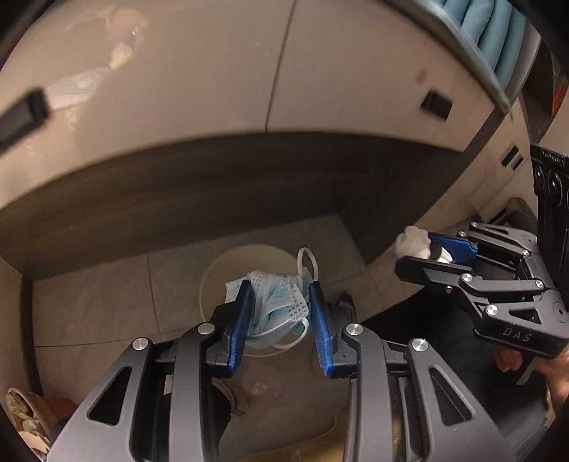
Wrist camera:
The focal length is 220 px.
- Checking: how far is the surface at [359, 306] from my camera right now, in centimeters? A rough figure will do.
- 72 cm
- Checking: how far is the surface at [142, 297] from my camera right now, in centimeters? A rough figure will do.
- 59 cm
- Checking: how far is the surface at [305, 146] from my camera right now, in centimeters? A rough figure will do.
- 52 cm
